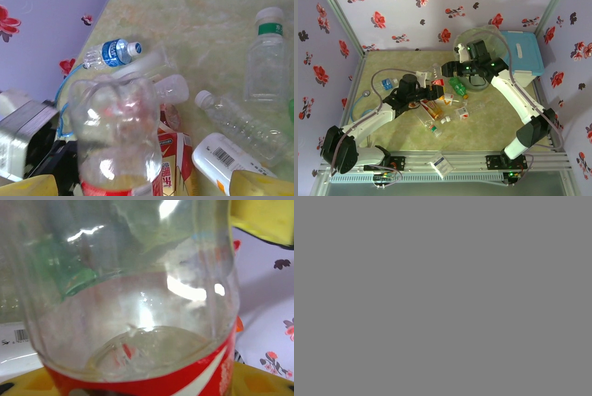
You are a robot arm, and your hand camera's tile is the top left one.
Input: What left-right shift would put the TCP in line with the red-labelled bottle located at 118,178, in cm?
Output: 1.5 centimeters left
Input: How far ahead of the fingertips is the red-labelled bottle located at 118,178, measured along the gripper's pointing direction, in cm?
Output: 3.2 centimeters
